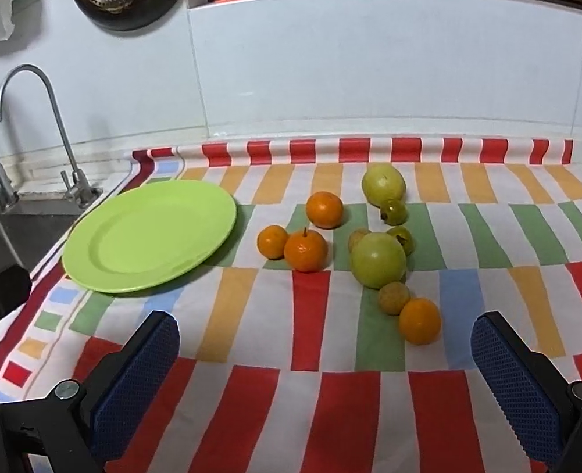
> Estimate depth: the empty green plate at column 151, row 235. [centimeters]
approximately 41.1 cm
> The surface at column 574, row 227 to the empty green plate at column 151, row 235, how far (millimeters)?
approximately 507 mm
